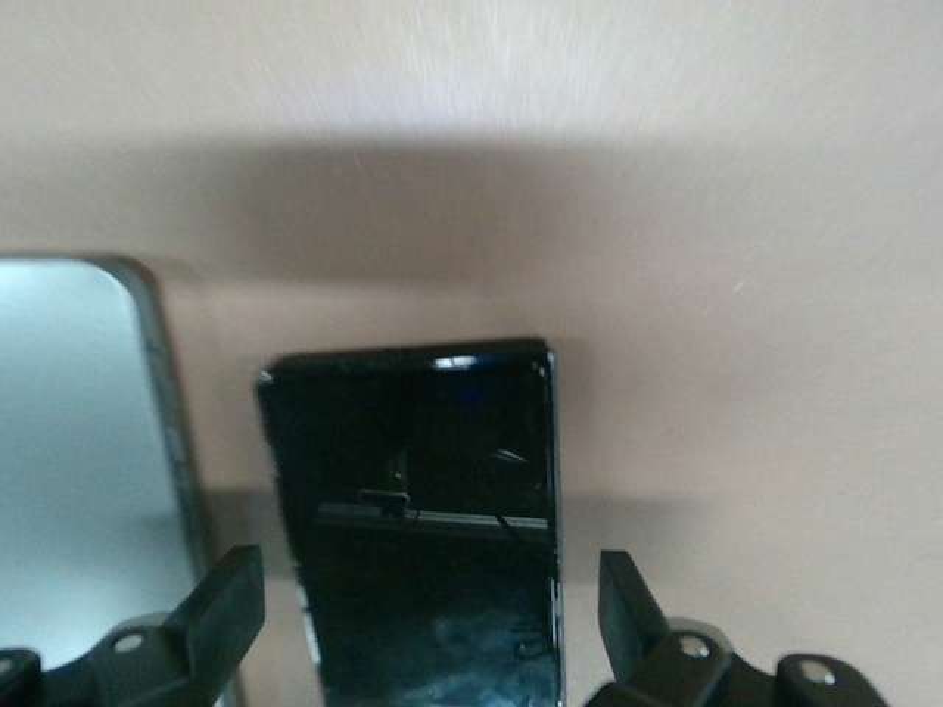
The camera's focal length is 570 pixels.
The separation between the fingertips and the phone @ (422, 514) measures 0.03 meters.
